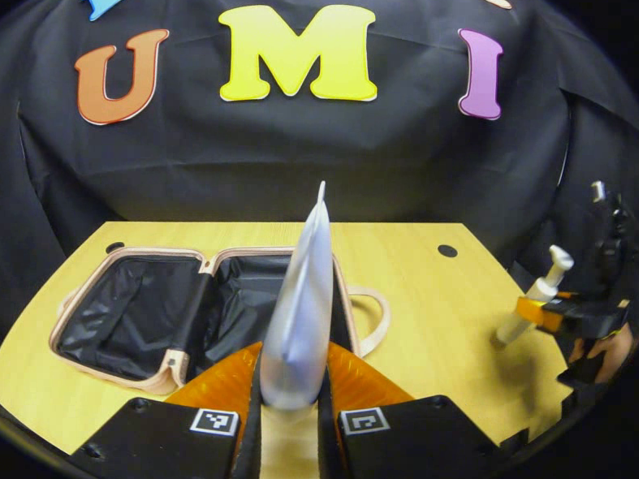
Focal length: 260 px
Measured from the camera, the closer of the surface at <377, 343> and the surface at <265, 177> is the surface at <377, 343>.
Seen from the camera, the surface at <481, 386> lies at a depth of 0.284 m.
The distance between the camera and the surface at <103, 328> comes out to 0.269 m.
